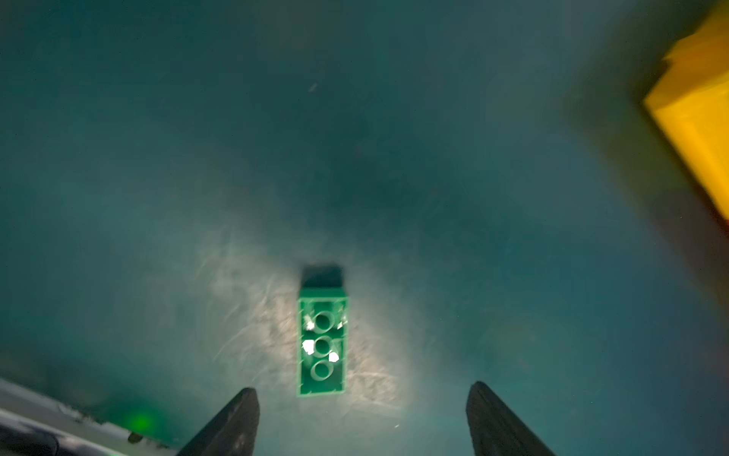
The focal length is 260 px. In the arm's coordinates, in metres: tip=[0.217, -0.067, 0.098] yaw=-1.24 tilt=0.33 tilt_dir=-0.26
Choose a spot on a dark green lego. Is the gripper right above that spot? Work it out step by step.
Dark green lego: at (322, 303)
Spot straight below the gripper: (337, 305)
Gap right in the picture ≈ -0.009 m
Gap up in the picture ≈ 0.001 m
Picture right, in the arm's axes = (cos(yaw), sin(yaw)) = (cos(-1.24), sin(-1.24)) = (0.325, -0.946)
Picture up, in the arm's axes = (-sin(yaw), cos(yaw)) = (0.946, 0.325)
Move = gap right × picture right + gap up × picture up = -0.009 × (0.325, -0.946) + 0.001 × (0.946, 0.325) = (-0.002, 0.009) m
Goal = tip + move = (0.217, -0.067) + (-0.002, 0.009) = (0.215, -0.058) m
Distance to move = √((-0.002)² + 0.009²) = 0.009 m
Lined up (within 0.02 m)? 0.009 < 0.02, so yes
